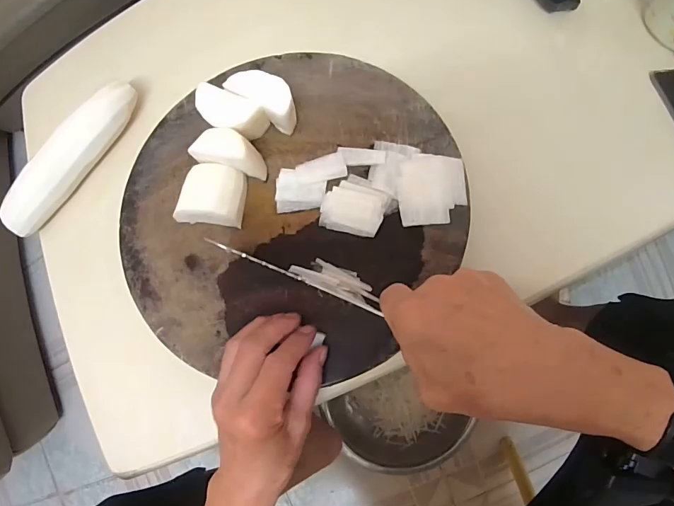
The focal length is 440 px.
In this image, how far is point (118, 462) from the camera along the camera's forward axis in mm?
370

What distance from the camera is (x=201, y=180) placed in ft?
1.15

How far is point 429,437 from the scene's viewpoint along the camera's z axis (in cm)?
77.3

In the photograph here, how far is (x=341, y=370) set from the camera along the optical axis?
0.32m

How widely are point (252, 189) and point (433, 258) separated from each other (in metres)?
0.16

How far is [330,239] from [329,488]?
64.3 cm

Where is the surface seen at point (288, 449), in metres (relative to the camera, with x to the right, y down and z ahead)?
(-0.032, 0.134, 0.277)

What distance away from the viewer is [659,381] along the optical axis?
18.2 cm

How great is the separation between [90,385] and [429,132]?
1.364ft

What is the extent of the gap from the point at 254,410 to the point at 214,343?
0.10 metres

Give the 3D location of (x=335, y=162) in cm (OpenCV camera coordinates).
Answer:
(-0.1, -7.5, 35.5)

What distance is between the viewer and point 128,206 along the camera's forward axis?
0.38 metres

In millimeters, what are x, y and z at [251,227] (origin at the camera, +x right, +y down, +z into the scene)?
(-70, -22, 359)

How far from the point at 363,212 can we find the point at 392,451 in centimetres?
58.8

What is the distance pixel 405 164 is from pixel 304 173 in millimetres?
81

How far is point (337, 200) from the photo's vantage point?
0.34m

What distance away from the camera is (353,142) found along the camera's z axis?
364 mm

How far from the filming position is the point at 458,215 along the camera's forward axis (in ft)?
1.10
